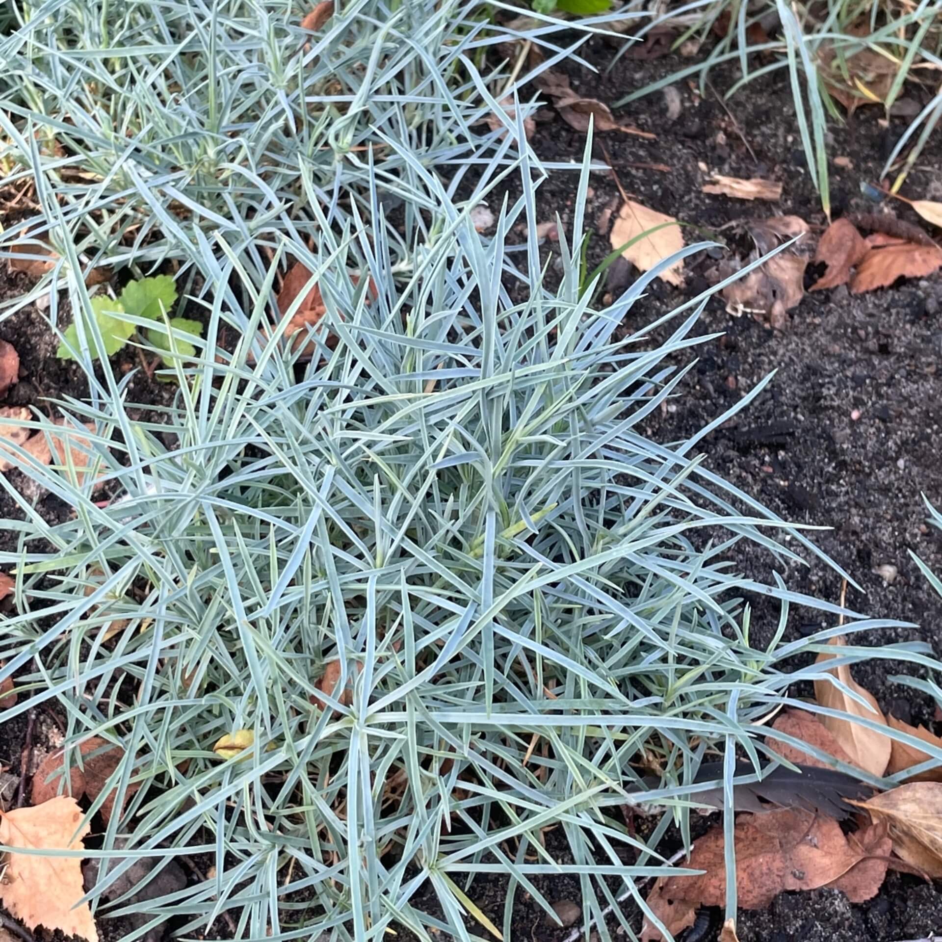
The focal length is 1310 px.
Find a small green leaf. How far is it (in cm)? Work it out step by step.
Position in the image: (106, 327)
Edge pixels: (58, 356), (124, 312)
Apparent size = √((124 − 58)² + (356 − 312)²) = 79 px
Actual size ≈ 3.3 cm
Distance from the camera = focal length × actual size ÷ apparent size = 1310 × 3.3 ÷ 79 = 54.7 cm
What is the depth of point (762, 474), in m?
0.574
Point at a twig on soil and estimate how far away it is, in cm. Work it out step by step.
Position in the image: (25, 758)
Edge pixels: (19, 807), (32, 709)
Apparent size = √((32 − 19)² + (807 − 709)²) = 99 px
Actual size ≈ 3.7 cm
Distance from the camera = focal length × actual size ÷ apparent size = 1310 × 3.7 ÷ 99 = 49.0 cm
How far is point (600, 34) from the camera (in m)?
0.696
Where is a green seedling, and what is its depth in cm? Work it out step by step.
Position in the image: (144, 307)
Edge pixels: (65, 331), (197, 320)
Apparent size = √((197 − 65)² + (331 − 320)²) = 132 px
Actual size ≈ 5.5 cm
Distance from the camera = focal length × actual size ÷ apparent size = 1310 × 5.5 ÷ 132 = 54.6 cm
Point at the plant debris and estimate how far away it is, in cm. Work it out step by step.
Position in the image: (849, 730)
Edge pixels: (824, 652), (880, 775)
Apparent size = √((880 − 824)² + (775 − 652)²) = 135 px
Actual size ≈ 5.2 cm
Distance from the camera = focal length × actual size ÷ apparent size = 1310 × 5.2 ÷ 135 = 50.5 cm
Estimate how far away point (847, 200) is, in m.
0.659
